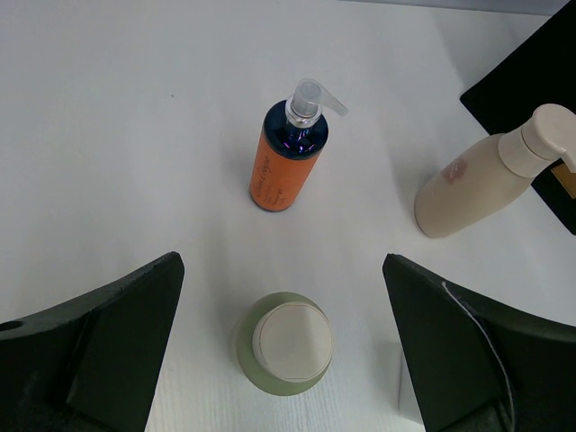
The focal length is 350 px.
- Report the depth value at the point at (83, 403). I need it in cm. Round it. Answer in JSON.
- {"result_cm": 8}
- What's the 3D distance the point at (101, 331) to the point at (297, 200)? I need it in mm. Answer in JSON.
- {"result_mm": 338}
